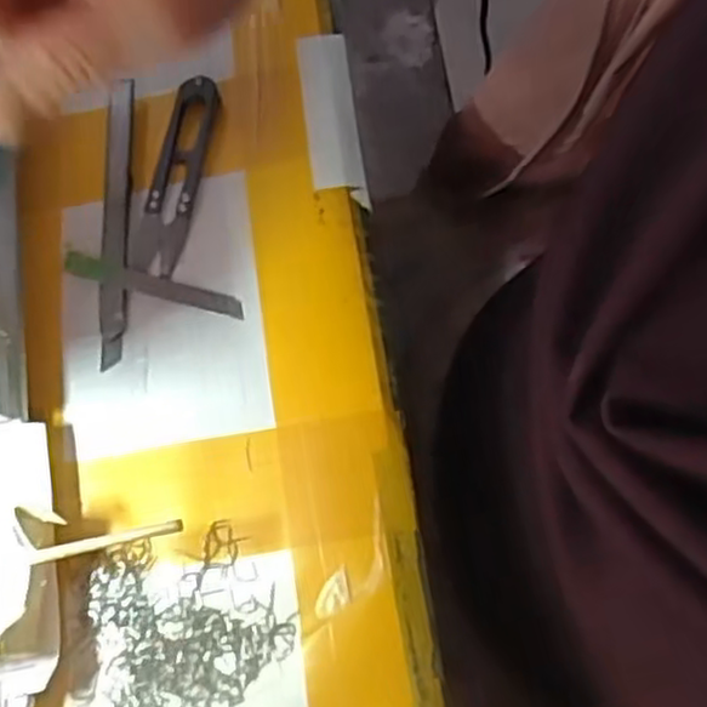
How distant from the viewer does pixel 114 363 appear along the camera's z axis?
0.361 m

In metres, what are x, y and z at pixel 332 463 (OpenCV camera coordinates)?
(-0.008, 0.044, 0.335)

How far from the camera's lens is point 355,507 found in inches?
12.93

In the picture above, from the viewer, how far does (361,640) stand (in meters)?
0.311

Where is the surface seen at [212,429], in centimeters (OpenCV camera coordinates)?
(-5.8, 3.1, 34.5)

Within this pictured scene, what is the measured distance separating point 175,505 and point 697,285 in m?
0.211

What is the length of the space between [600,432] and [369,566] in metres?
0.110

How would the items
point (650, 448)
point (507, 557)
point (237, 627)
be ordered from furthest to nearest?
point (507, 557) → point (237, 627) → point (650, 448)

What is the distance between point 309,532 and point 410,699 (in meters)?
0.071

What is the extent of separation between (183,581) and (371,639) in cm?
7.6

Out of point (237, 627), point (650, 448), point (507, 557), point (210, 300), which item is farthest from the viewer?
point (507, 557)

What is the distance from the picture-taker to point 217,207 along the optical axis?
1.242ft

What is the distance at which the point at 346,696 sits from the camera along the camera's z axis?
0.307 m

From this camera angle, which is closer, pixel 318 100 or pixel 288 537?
pixel 288 537

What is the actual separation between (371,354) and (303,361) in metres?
0.028

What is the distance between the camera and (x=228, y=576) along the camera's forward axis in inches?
12.74

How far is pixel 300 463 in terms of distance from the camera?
0.336 metres

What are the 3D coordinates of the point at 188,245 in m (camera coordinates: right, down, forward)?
(-0.074, -0.048, 0.375)

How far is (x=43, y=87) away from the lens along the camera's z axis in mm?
216

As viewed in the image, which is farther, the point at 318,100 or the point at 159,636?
the point at 318,100

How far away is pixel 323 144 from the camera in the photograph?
1.259 ft

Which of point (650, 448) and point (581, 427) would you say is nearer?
point (650, 448)

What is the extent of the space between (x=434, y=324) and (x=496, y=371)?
8.1cm
